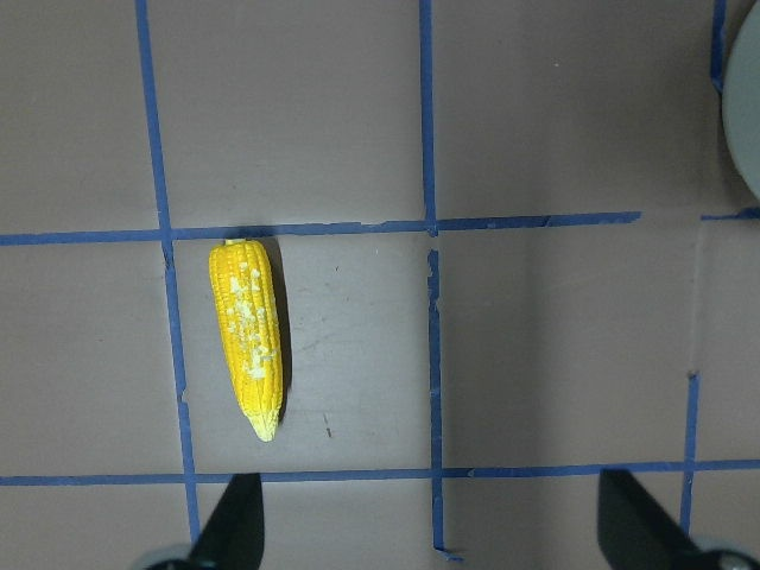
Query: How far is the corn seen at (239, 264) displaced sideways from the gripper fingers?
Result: Looks like 13.2 centimetres to the left.
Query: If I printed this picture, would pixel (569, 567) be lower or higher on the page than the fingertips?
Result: Pixel (569, 567) is lower in the picture.
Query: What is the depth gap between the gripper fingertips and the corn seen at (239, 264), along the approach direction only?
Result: That'd be 29.5 centimetres.
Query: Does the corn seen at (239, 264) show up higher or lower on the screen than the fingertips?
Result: The corn seen at (239, 264) is higher in the camera image.
